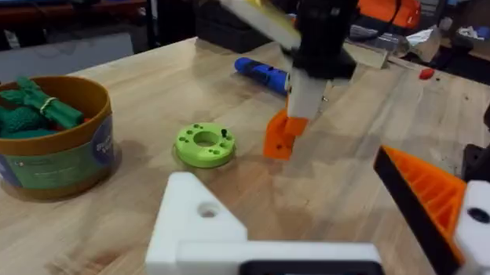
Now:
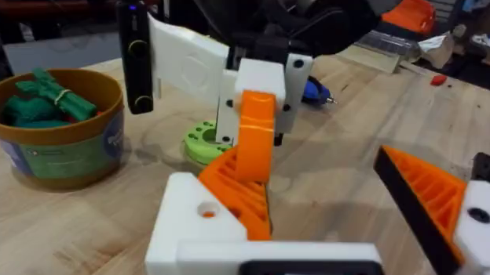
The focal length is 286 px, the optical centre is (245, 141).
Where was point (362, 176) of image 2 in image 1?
[354, 173]
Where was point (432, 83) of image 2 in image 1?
[420, 77]
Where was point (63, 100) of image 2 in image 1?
[48, 108]
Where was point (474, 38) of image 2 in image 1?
[461, 31]
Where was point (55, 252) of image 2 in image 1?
[46, 264]
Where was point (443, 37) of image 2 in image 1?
[430, 31]
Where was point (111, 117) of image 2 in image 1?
[98, 123]
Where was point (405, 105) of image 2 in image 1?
[395, 100]
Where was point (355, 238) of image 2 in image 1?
[349, 235]
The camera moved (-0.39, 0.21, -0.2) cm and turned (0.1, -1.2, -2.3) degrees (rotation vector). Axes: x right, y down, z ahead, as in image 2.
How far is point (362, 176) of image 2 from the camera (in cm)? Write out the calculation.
Match in image 1: (354, 173)
Lens distortion: small
With the camera's turn undone = (354, 173) rotated by (-0.1, 1.2, 2.3) degrees = (360, 178)
Parallax in x = 360 - 362 = -2 px, too small to triangulate
Estimated depth ≈ 43.4 cm
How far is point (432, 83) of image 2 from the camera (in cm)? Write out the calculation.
Match in image 1: (420, 77)
Lens distortion: small
With the camera's turn undone = (420, 77) rotated by (-0.1, 1.2, 2.3) degrees = (431, 84)
Parallax in x = 431 - 432 = -1 px, too small to triangulate
Estimated depth ≈ 76.3 cm
